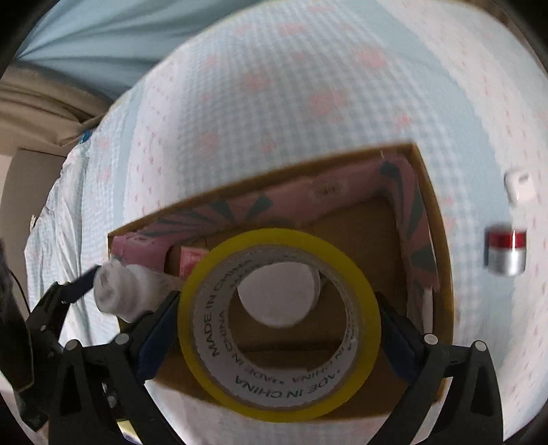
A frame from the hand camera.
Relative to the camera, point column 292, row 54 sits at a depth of 21.9 centimetres.
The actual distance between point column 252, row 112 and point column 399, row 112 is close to 17.7 centimetres.
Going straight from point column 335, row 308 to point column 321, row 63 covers 29.2 centimetres.
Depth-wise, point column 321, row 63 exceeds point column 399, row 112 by 3.4 centimetres.
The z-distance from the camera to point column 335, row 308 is 18.1 centimetres.
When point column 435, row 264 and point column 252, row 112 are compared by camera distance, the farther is point column 252, row 112.
